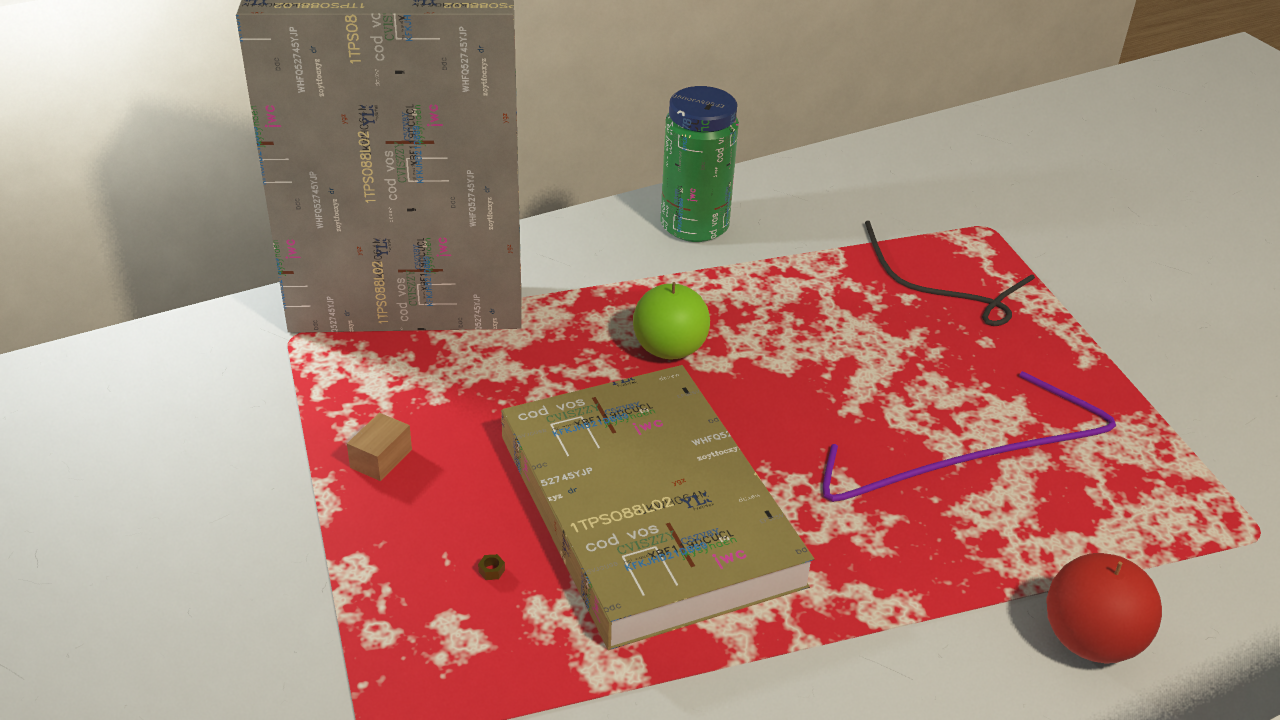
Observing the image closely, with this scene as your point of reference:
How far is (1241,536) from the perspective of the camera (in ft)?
3.323

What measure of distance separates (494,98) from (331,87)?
12.0 centimetres

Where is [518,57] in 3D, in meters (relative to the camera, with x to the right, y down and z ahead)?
(-0.125, -0.311, 1.415)

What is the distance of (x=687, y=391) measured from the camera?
1.072m

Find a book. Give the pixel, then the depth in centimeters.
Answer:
(652, 505), 97.6 centimeters

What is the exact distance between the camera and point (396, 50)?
1.000 metres

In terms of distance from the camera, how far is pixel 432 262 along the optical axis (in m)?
1.122

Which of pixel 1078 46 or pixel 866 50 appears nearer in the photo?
pixel 866 50

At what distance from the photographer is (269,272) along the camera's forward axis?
4.668ft

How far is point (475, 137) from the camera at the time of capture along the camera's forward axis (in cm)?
105.1

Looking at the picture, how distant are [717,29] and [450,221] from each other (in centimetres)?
54.4

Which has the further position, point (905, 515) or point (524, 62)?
point (524, 62)

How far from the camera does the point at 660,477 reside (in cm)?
99.8

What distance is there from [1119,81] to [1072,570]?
2.747ft

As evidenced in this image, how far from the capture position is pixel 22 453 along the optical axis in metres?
1.038

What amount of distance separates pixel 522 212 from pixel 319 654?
73.1 cm

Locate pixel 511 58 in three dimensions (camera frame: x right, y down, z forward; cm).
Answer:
(-9.4, -22.1, 101.1)

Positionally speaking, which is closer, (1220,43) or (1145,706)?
(1145,706)
